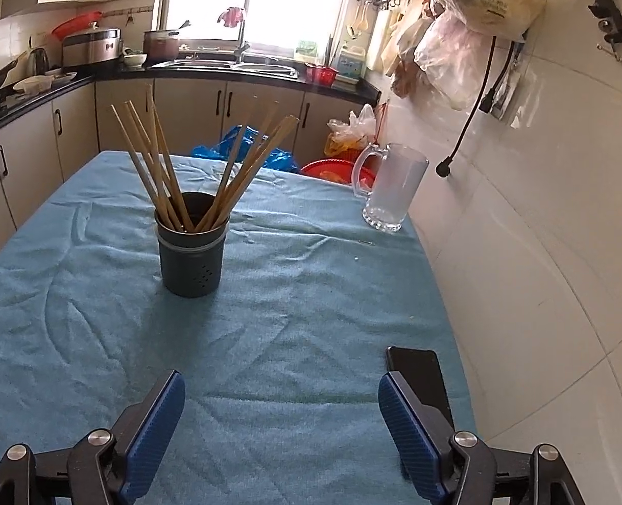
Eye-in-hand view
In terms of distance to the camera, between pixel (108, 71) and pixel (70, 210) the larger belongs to pixel (108, 71).
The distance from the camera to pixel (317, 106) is 139 cm.
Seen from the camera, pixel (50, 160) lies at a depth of 99 cm.
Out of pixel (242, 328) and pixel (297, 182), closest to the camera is pixel (242, 328).
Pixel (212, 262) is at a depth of 33 cm.
